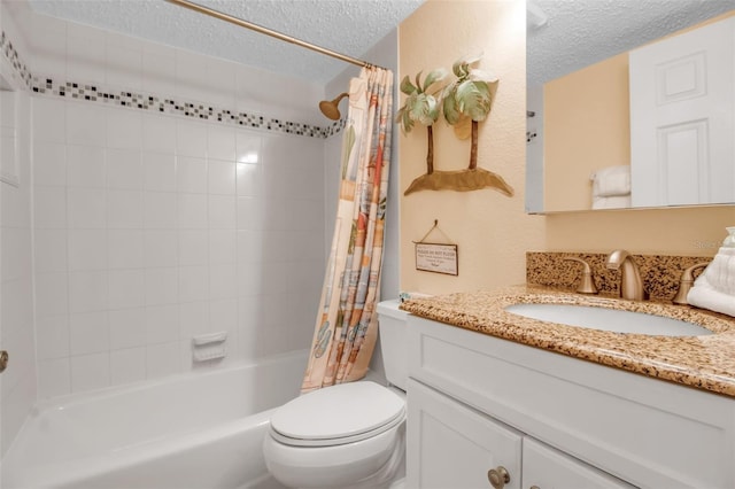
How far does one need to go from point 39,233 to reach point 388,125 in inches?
67.5

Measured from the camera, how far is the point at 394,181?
5.84 feet

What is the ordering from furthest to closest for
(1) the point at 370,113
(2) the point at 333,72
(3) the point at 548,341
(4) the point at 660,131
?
(2) the point at 333,72 → (1) the point at 370,113 → (4) the point at 660,131 → (3) the point at 548,341

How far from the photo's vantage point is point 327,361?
1647 mm

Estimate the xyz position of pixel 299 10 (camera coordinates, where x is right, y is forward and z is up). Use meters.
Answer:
(-0.31, 1.59, 1.07)

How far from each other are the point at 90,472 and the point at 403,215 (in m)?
1.47

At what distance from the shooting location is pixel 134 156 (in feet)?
5.90

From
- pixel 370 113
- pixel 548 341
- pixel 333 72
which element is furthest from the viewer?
pixel 333 72

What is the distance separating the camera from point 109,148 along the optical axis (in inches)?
68.7

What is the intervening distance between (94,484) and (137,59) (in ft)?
6.19

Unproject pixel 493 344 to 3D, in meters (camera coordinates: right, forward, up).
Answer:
(0.24, 0.67, -0.19)

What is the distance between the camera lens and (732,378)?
15.9 inches

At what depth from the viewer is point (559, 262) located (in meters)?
1.08

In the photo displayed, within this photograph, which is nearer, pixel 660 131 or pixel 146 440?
pixel 660 131

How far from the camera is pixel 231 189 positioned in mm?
2055

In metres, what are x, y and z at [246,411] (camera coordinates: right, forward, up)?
(-0.70, 2.01, -0.96)

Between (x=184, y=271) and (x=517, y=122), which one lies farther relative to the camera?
(x=184, y=271)

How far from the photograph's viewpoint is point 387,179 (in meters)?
1.75

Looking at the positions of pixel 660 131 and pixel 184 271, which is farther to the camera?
pixel 184 271

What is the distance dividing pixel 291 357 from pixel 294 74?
181cm

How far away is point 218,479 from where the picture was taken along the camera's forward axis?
1.23m

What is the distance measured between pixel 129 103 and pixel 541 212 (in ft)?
6.56

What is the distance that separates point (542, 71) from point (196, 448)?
170 centimetres
